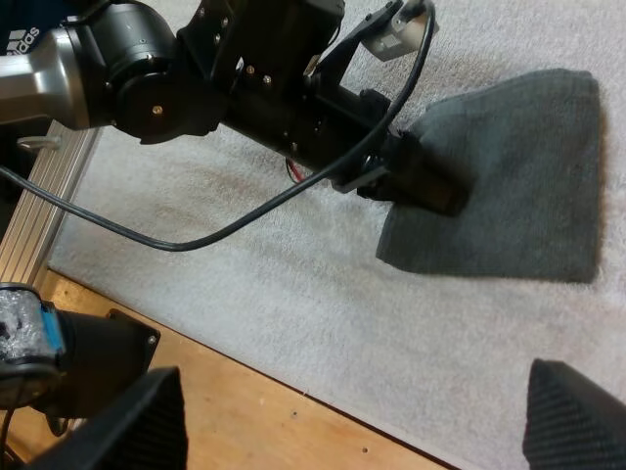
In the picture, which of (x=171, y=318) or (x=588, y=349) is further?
(x=171, y=318)

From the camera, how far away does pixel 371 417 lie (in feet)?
1.529

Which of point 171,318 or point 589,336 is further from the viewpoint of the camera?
point 171,318

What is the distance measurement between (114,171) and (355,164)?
1.334 feet

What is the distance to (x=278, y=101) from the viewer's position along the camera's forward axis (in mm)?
361

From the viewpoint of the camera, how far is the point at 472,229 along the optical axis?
1.491 feet

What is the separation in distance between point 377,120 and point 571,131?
15.1 cm

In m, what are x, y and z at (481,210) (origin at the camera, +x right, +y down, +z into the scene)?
(0.123, -0.026, 0.453)

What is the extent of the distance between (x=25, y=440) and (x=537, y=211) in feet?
1.925

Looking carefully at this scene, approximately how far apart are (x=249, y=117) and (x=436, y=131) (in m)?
0.182

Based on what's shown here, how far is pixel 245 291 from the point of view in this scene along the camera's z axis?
561 millimetres

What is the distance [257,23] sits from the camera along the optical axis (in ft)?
1.040

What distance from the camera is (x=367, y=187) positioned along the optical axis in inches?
17.50

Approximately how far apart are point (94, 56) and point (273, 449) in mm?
336

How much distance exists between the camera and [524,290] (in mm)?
434

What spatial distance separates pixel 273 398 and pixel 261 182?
8.12 inches

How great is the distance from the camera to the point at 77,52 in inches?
12.43

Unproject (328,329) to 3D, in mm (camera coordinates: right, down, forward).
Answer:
(7, 72, 505)

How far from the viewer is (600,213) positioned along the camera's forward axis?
1.366 feet

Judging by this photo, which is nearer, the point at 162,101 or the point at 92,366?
the point at 162,101

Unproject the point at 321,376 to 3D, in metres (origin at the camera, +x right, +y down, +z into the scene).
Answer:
(0.001, 0.110, 0.497)
